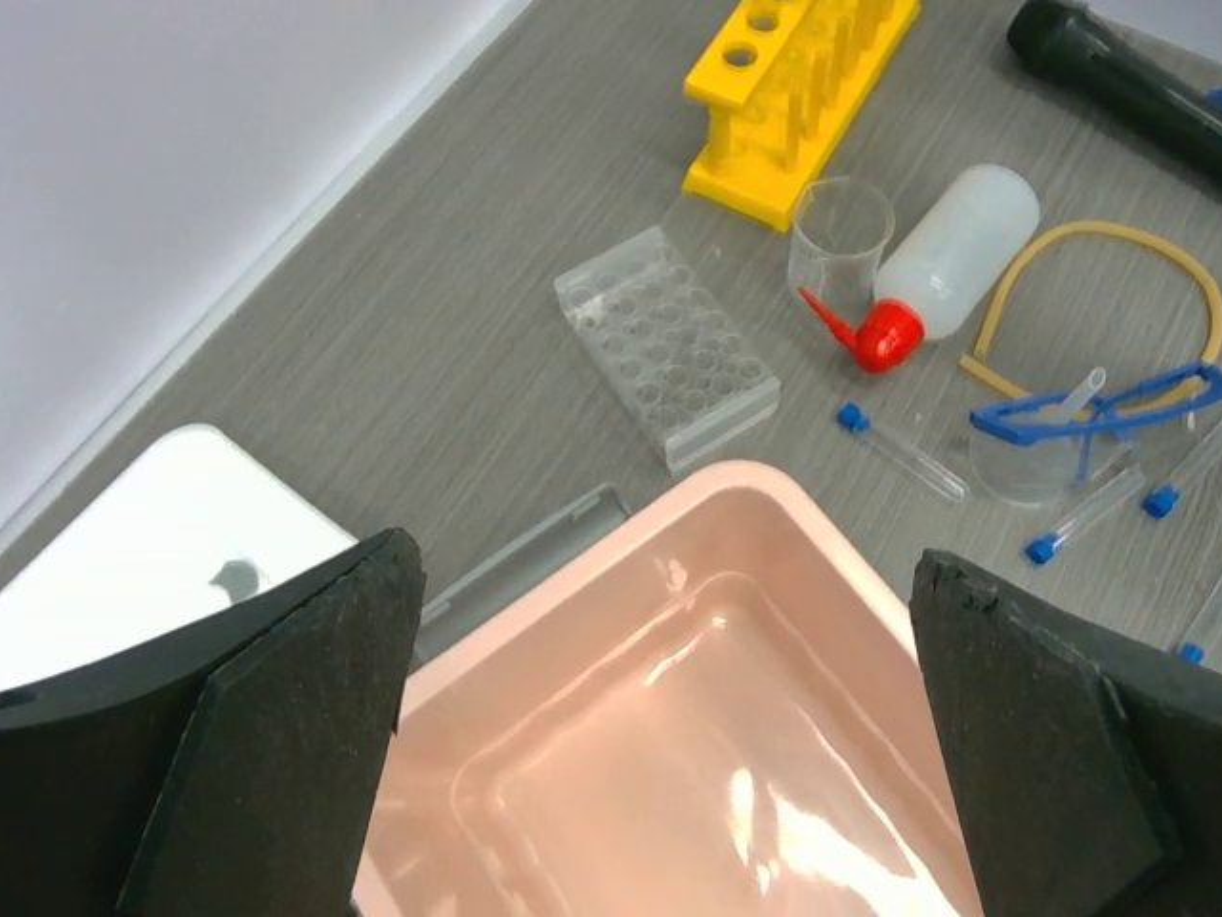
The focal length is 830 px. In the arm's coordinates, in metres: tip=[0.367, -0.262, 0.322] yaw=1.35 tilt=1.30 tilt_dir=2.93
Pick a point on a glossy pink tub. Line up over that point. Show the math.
Glossy pink tub: pixel (667, 755)
Spot straight below the gripper: (702, 741)
Offset right in the picture ≈ -0.018 m
Offset up in the picture ≈ -0.007 m
Picture right, in the arm's axes = (cos(yaw), sin(yaw)) = (cos(1.35), sin(1.35)) = (0.219, 0.976)
Picture up, in the arm's axes = (-sin(yaw), cos(yaw)) = (-0.976, 0.219)
Move = offset right × picture right + offset up × picture up = -0.018 × (0.219, 0.976) + (-0.007) × (-0.976, 0.219) = (0.003, -0.019) m
Target = tip + move = (0.367, -0.262) + (0.003, -0.019) = (0.370, -0.281) m
Distance to move = √(0.003² + (-0.019)²) = 0.019 m
Lined up to begin with (within 0.02 m)? 0.019 < 0.02, so yes
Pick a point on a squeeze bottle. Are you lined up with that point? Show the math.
Squeeze bottle: pixel (942, 268)
Spot straight below the gripper: (702, 741)
Offset right in the picture ≈ 0.145 m
Offset up in the picture ≈ 0.253 m
Picture right, in the arm's axes = (cos(yaw), sin(yaw)) = (cos(1.35), sin(1.35)) = (0.219, 0.976)
Picture up, in the arm's axes = (-sin(yaw), cos(yaw)) = (-0.976, 0.219)
Move = offset right × picture right + offset up × picture up = 0.145 × (0.219, 0.976) + 0.253 × (-0.976, 0.219) = (-0.215, 0.197) m
Target = tip + move = (0.367, -0.262) + (-0.215, 0.197) = (0.152, -0.065) m
Distance to move = √((-0.215)² + 0.197²) = 0.292 m
Lined up (within 0.02 m)? 0.292 ≥ 0.02, so no
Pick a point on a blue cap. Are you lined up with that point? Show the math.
Blue cap: pixel (1161, 501)
Spot straight below the gripper: (702, 741)
Offset right in the picture ≈ 0.261 m
Offset up in the picture ≈ 0.124 m
Picture right, in the arm's axes = (cos(yaw), sin(yaw)) = (cos(1.35), sin(1.35)) = (0.219, 0.976)
Picture up, in the arm's axes = (-sin(yaw), cos(yaw)) = (-0.976, 0.219)
Move = offset right × picture right + offset up × picture up = 0.261 × (0.219, 0.976) + 0.124 × (-0.976, 0.219) = (-0.064, 0.282) m
Target = tip + move = (0.367, -0.262) + (-0.064, 0.282) = (0.303, 0.020) m
Distance to move = √((-0.064)² + 0.282²) = 0.289 m
Lined up (within 0.02 m)? 0.289 ≥ 0.02, so no
